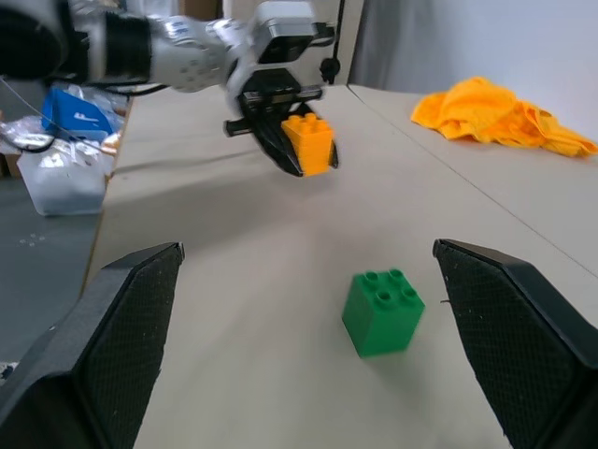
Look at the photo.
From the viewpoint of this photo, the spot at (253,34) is 31.0 cm away.
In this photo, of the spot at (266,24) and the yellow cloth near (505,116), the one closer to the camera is the spot at (266,24).
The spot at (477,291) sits 8.2 cm from the camera.
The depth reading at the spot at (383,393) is 19.4 cm.
